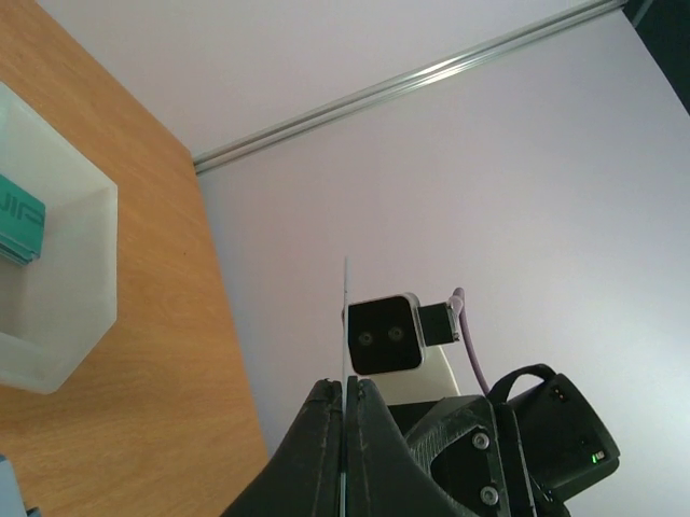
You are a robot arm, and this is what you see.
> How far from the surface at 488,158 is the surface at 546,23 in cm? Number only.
29.8
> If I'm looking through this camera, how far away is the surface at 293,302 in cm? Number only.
78.7
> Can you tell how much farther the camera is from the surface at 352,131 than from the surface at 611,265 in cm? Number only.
15.8
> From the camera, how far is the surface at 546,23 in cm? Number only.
82.1
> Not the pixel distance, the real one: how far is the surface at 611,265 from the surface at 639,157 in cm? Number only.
21.2
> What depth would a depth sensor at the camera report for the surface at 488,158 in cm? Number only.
80.3
